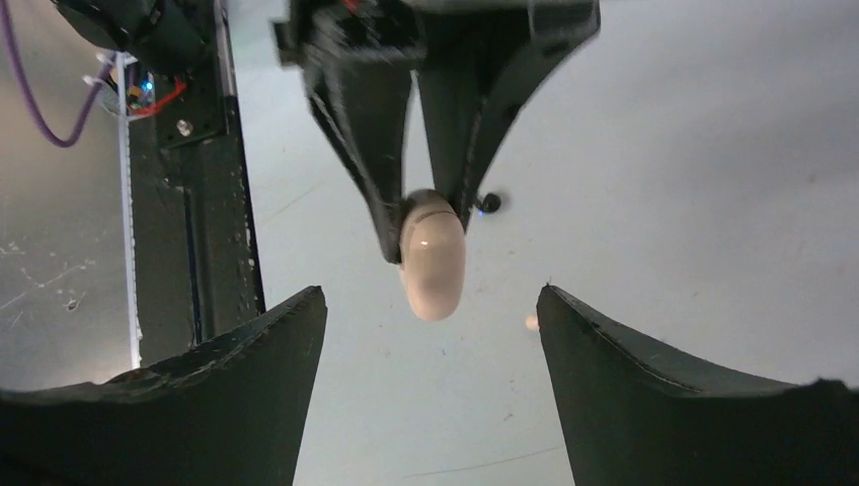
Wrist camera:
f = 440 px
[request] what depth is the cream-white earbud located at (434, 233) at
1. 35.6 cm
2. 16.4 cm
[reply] 2. 16.4 cm
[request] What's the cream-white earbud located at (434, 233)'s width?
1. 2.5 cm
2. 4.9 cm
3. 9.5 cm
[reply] 1. 2.5 cm
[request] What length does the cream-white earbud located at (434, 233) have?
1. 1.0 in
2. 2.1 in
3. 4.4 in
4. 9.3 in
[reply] 2. 2.1 in
